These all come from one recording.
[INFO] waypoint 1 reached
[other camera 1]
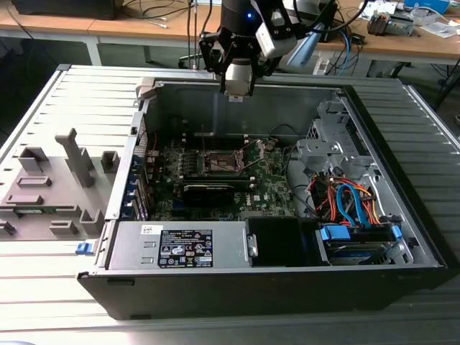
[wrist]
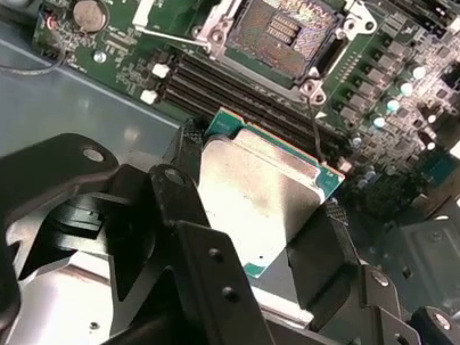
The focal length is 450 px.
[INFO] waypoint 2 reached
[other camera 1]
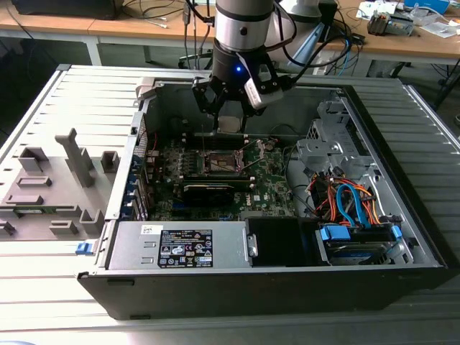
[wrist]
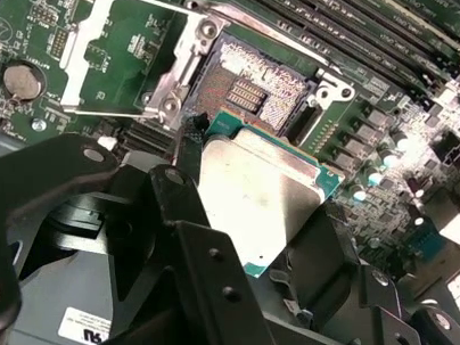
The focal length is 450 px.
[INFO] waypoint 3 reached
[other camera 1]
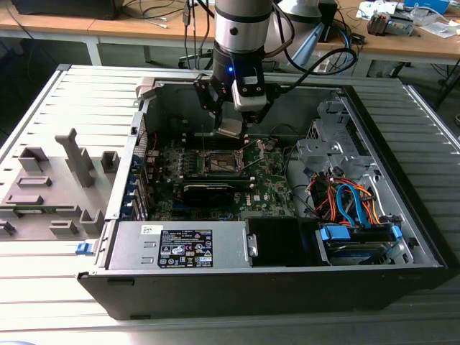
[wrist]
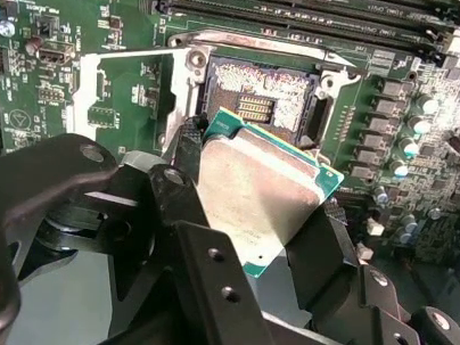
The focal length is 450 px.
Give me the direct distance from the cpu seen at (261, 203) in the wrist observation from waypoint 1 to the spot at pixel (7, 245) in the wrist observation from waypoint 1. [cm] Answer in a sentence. The distance is about 9.4 centimetres.
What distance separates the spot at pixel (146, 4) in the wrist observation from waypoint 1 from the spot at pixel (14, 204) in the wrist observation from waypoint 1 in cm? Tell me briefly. Estimated: 18.9 centimetres.
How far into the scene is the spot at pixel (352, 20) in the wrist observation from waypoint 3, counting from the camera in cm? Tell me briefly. 23.1 centimetres or so.
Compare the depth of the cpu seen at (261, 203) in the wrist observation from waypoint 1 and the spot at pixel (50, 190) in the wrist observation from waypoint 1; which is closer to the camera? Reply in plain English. Closer: the spot at pixel (50, 190) in the wrist observation from waypoint 1
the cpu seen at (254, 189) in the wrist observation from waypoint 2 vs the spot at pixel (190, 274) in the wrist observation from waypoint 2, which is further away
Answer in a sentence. The cpu seen at (254, 189) in the wrist observation from waypoint 2 is the farther one.
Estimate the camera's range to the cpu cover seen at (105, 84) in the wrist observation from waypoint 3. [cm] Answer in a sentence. It's roughly 25.0 centimetres from the lens.
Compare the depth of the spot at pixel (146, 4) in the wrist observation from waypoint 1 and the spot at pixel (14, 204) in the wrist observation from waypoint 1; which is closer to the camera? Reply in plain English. Should be the spot at pixel (14, 204) in the wrist observation from waypoint 1.
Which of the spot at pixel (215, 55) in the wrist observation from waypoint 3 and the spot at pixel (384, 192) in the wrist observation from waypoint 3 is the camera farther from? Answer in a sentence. That's the spot at pixel (384, 192) in the wrist observation from waypoint 3.
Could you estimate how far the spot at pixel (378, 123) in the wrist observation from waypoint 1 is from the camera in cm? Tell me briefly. Maybe 32.3 centimetres.
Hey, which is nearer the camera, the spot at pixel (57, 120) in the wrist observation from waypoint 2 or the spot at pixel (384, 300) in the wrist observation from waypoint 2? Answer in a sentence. The spot at pixel (384, 300) in the wrist observation from waypoint 2 is nearer the lens.
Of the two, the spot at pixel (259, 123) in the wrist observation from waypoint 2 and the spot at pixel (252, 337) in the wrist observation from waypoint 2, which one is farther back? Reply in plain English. Looks like the spot at pixel (259, 123) in the wrist observation from waypoint 2.
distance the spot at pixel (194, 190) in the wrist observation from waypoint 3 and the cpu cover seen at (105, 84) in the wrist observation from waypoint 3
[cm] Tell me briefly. Just about 15.7 centimetres.
